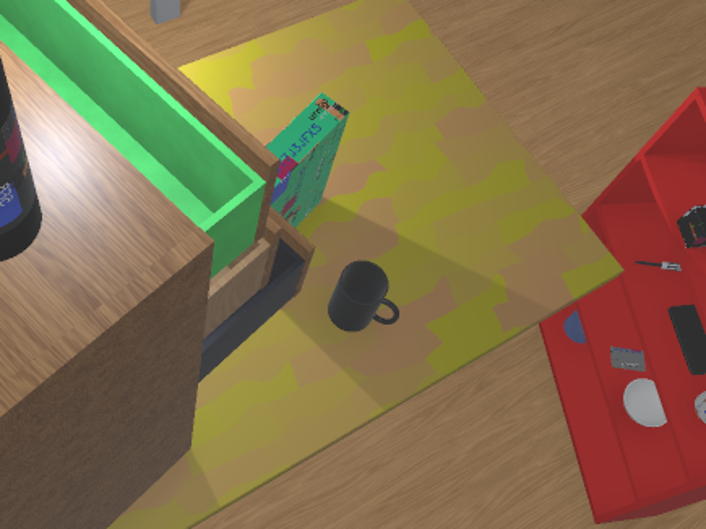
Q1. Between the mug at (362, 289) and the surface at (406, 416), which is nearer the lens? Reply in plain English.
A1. The mug at (362, 289) is closer.

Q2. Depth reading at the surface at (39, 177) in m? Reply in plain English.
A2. About 0.66 m.

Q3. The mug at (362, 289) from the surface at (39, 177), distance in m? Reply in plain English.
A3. 0.82 m

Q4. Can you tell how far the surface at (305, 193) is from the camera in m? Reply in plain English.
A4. Looks like 1.37 m.

